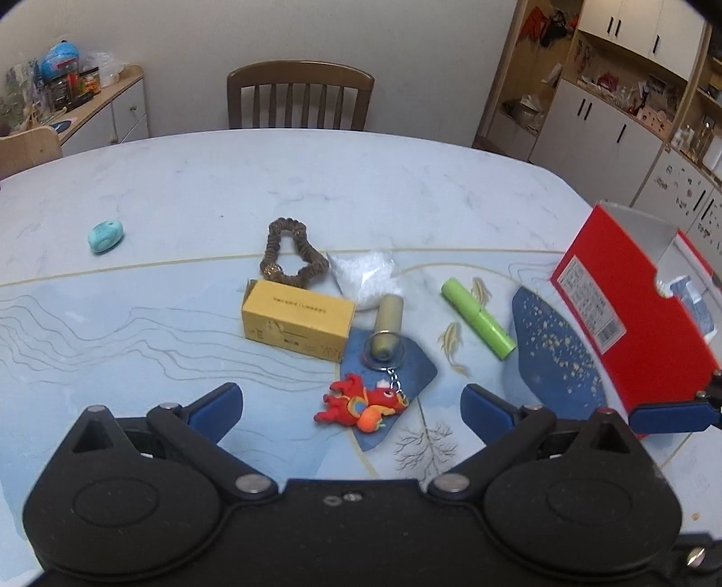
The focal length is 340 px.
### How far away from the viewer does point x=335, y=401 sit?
Relative to the camera, point x=335, y=401 sits at a depth of 194 millimetres.

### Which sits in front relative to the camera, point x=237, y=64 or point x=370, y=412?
For point x=237, y=64 versus point x=370, y=412, closer to the camera is point x=370, y=412.

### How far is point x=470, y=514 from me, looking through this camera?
Looking through the camera, point x=470, y=514 is about 51 millimetres away.

